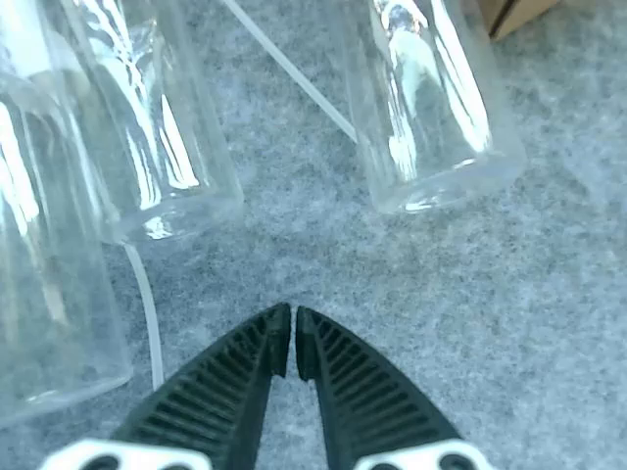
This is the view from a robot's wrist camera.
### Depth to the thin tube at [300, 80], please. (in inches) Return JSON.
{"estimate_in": 5.9}

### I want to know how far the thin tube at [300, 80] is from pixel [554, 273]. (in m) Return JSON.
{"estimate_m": 0.103}

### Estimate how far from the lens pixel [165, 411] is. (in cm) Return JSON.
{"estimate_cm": 8.8}

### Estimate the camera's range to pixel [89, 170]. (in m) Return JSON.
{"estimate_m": 0.144}

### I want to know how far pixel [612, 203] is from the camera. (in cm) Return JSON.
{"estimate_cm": 14.0}

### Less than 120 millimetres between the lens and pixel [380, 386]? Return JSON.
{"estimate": true}

